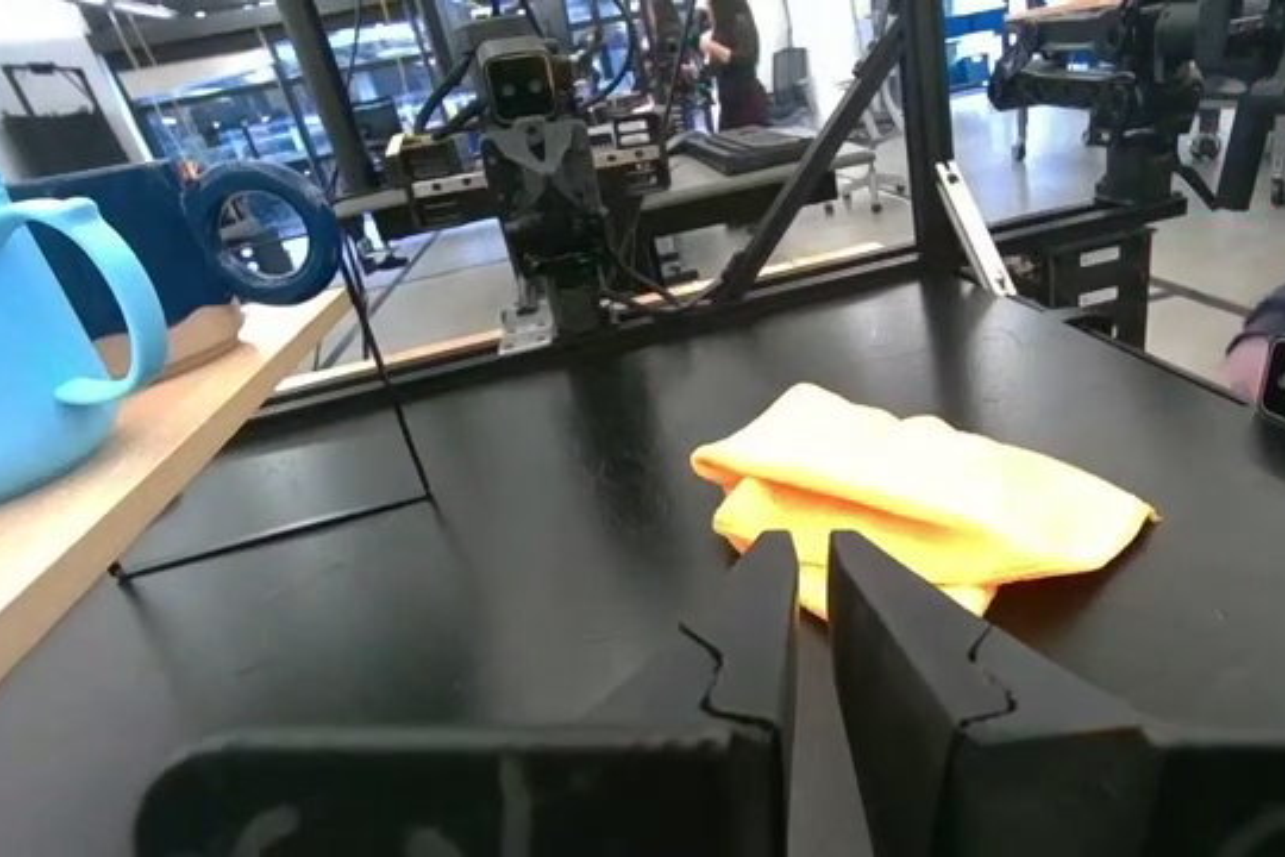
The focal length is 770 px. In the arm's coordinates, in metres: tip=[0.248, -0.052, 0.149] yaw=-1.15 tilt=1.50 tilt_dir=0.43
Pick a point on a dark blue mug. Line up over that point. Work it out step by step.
Dark blue mug: at (160, 205)
Where the gripper would land: below the image
Gap right in the image ≈ -0.259 m
Gap up in the image ≈ 0.252 m
Image right, in the arm's axes = (cos(yaw), sin(yaw)) = (cos(-1.15), sin(-1.15)) = (0.408, -0.913)
Image up, in the arm's axes = (-sin(yaw), cos(yaw)) = (0.913, 0.408)
Move = gap right * image right + gap up * image up = -0.259 * (0.408, -0.913) + 0.252 * (0.913, 0.408) = (0.124, 0.339) m
Target = tip + move = (0.248, -0.052) + (0.124, 0.339) = (0.372, 0.287) m
Distance to move = sqrt(0.124^2 + 0.339^2) = 0.361 m
Lined up before the move (within 0.02 m)? 0.361 >= 0.02, so no
